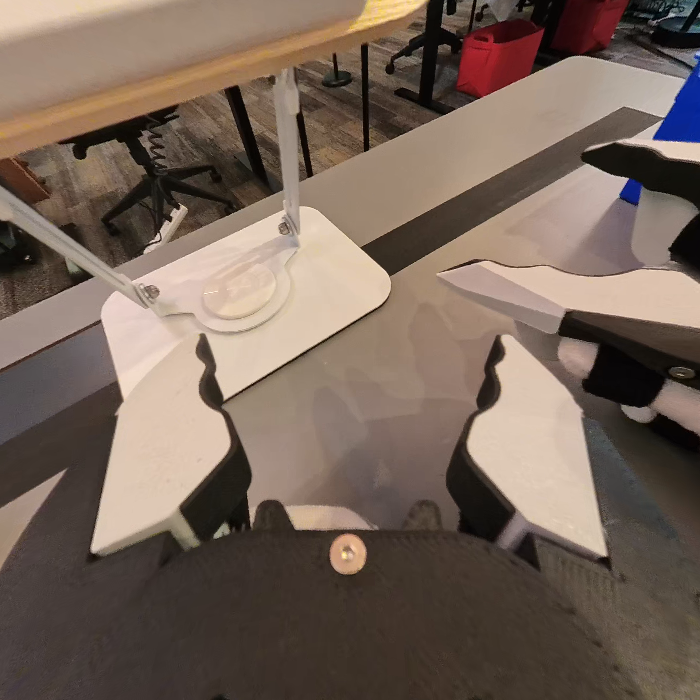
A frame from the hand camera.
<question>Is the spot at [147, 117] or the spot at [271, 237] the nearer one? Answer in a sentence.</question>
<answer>Looking at the spot at [147, 117] and the spot at [271, 237], what sits nearer the lens is the spot at [271, 237].</answer>
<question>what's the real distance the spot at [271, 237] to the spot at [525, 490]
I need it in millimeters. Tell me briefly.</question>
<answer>Straight-line distance, the spot at [271, 237] to the spot at [525, 490]: 297mm.</answer>
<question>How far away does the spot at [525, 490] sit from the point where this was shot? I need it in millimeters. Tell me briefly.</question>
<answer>The camera is separated from the spot at [525, 490] by 62mm.</answer>
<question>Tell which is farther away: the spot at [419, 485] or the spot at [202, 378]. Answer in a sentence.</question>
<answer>In terms of distance to the camera, between the spot at [419, 485] and the spot at [202, 378] the larger belongs to the spot at [419, 485].</answer>
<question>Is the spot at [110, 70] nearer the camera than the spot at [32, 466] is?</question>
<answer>yes</answer>
